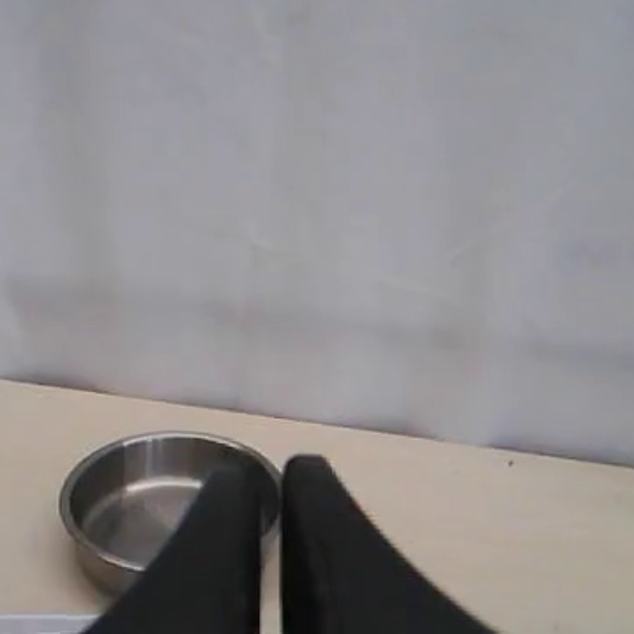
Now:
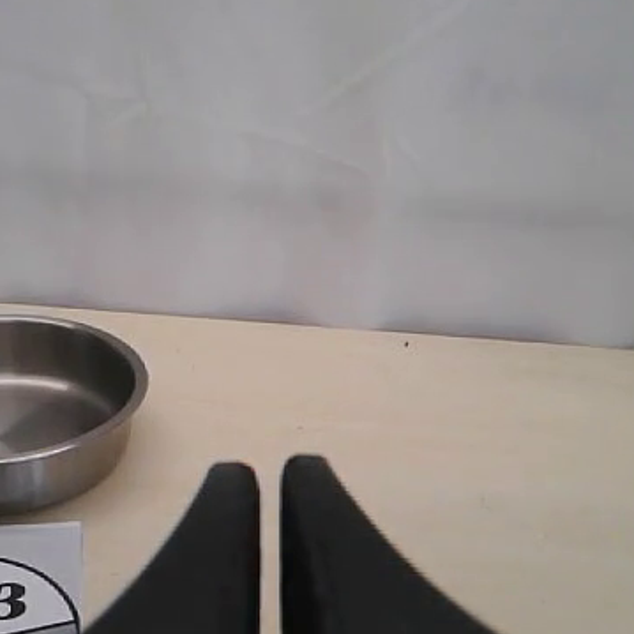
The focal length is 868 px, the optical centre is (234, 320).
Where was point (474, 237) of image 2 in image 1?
[575, 376]
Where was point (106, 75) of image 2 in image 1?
[268, 238]
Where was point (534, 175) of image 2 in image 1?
[630, 330]
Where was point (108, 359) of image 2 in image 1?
[260, 478]
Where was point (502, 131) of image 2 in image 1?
[601, 294]
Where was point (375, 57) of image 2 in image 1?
[490, 232]
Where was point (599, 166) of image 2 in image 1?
out of view
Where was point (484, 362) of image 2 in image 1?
[579, 485]
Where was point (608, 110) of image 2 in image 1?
out of view
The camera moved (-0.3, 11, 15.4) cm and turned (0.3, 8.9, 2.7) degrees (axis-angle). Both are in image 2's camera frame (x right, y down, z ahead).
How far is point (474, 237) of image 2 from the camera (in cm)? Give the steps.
Match in image 1: (575, 376)
Lens distortion: small
Without the rotation = (575, 376) rotated by (-0.3, -8.9, -2.7) degrees = (430, 366)
Parallax in y = 366 − 237 = 129 px
Pixels from centre = 366 − 320 = 46 px
Depth = (focal length × move down − pixels from centre × move ahead) ÷ parallax = (868 × 11 − 46 × 15.4) ÷ 129 = (9548 − 708.4) ÷ 129 = 8839.6 ÷ 129 = 68.5 cm
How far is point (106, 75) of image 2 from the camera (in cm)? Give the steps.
Match in image 1: (268, 238)
Lens distortion: small
Without the rotation = (268, 238) rotated by (-0.3, -8.9, -2.7) degrees = (129, 244)
Parallax in y = 244 − 75 = 169 px
Pixels from centre = 244 − 320 = -76 px
Depth = (focal length × move down − pixels from centre × move ahead) ÷ parallax = (868 × 11 − (-76) × 15.4) ÷ 169 = (9548 − (-1170.4)) ÷ 169 = 10718.4 ÷ 169 = 63.4 cm
